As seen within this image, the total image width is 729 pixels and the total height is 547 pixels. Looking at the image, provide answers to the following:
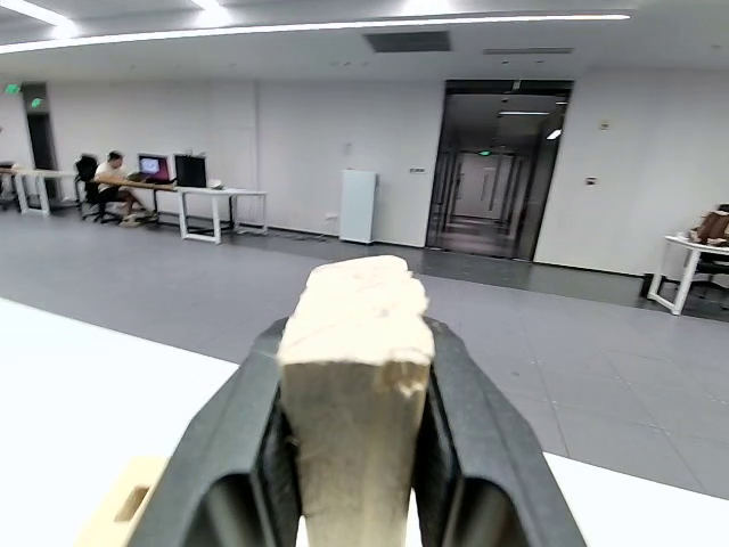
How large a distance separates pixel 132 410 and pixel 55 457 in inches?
3.18

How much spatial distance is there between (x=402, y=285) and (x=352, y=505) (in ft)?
0.157

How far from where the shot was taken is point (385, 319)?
0.067 meters

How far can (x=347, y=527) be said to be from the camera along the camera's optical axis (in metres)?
0.073

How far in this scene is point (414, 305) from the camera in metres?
0.072

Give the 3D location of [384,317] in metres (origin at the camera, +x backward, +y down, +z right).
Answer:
(-0.068, 0.005, 0.004)

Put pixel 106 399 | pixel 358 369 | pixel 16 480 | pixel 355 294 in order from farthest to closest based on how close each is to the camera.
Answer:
pixel 106 399
pixel 16 480
pixel 355 294
pixel 358 369

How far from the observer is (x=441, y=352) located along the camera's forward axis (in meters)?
0.069

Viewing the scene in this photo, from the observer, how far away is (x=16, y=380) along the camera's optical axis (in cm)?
43.1

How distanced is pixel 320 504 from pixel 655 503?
0.437 m

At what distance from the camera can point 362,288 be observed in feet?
0.265

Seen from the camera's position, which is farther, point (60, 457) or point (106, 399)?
point (106, 399)

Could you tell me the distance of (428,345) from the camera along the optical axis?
60mm

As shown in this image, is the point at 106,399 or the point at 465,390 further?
the point at 106,399

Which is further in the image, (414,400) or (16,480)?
(16,480)

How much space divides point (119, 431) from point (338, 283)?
0.412 m

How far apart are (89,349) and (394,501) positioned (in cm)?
60.7

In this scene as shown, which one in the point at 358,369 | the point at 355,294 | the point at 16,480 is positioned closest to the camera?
the point at 358,369

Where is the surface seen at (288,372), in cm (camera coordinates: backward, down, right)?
(-5.9, 1.3, -1.3)

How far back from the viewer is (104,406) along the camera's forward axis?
1.326 feet

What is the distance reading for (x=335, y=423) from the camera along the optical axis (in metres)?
0.062

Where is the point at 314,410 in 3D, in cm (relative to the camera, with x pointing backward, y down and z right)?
(-6.1, 2.1, -0.8)

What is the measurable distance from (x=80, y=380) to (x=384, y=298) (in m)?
0.534
